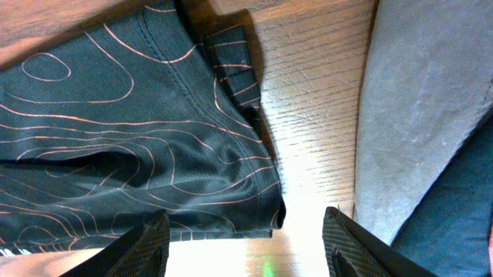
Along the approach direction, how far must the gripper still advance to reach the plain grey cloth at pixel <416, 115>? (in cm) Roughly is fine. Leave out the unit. 6
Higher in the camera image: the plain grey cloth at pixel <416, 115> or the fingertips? the plain grey cloth at pixel <416, 115>
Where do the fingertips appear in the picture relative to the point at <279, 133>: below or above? below
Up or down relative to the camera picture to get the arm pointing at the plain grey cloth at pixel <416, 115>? up
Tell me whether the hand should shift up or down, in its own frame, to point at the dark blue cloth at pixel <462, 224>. down
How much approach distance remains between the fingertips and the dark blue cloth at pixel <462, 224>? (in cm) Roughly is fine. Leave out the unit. 4
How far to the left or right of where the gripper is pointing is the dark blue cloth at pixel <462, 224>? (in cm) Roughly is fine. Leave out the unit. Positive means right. 13
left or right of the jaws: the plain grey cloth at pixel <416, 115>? right
